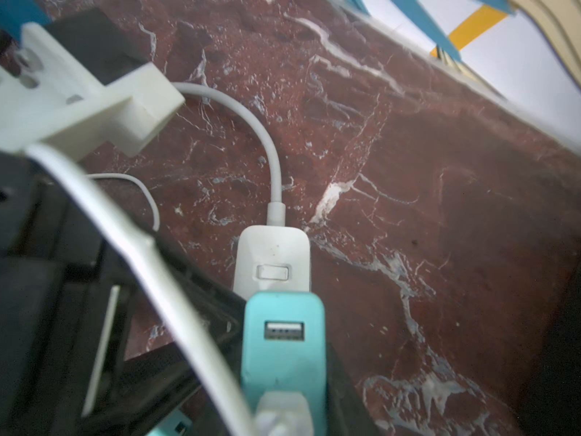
What's the distance to the surface at column 109, row 89 from the camera position? Give it in mm.
91 mm
Tell me the distance from the viewpoint to the surface at column 518, row 292. Give it in mm.
167 mm
How far into the scene is the surface at column 570, row 231, counting from the camera? Give it in mm.
183 mm
depth from camera for the surface at column 337, row 370
Give it in mm.
79 mm
Can you estimate how far the surface at column 244, row 214 is from the surface at column 518, row 292? Give it in mm.
186 mm
How far are the surface at column 337, row 370 and the surface at column 570, row 231 from each other? Give it in mm.
215 mm
depth from camera for the surface at column 248, row 168
Give it in mm.
178 mm
Say whether the surface at column 244, row 214 is located less than 73 mm from the camera that shot this. Answer yes or no.
no
